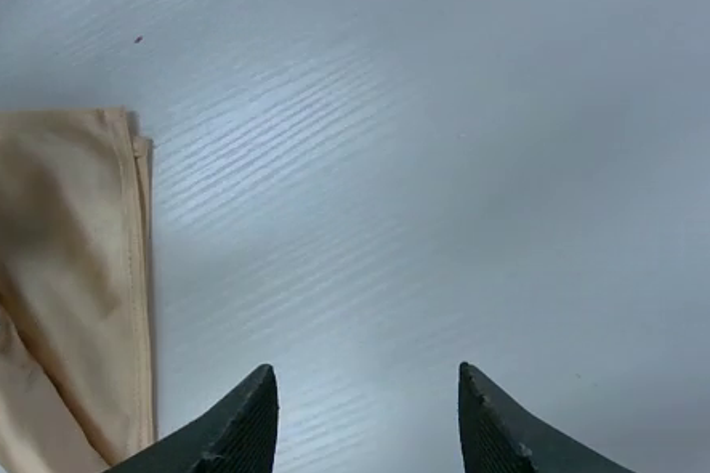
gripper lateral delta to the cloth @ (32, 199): 15.2 cm to the left
